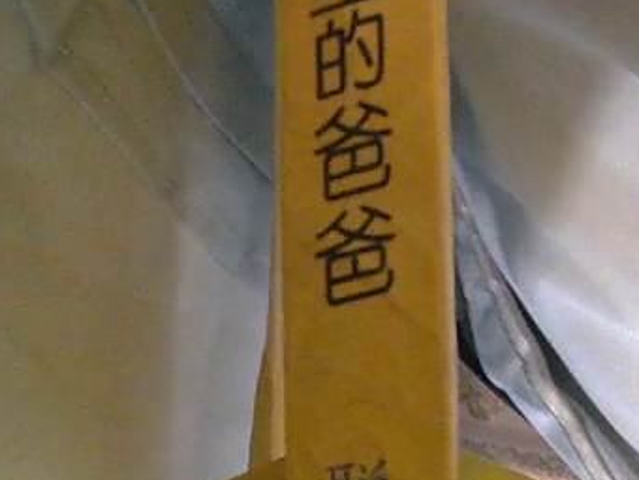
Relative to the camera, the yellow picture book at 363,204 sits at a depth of 2.3 inches.
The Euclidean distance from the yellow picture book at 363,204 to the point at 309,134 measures 0.3 inches.
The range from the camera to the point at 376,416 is 2.3 inches.
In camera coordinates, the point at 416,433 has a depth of 2.3 inches.
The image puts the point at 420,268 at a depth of 2.3 inches.
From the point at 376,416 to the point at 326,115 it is 1.0 inches.
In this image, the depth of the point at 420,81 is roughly 2.3 inches.
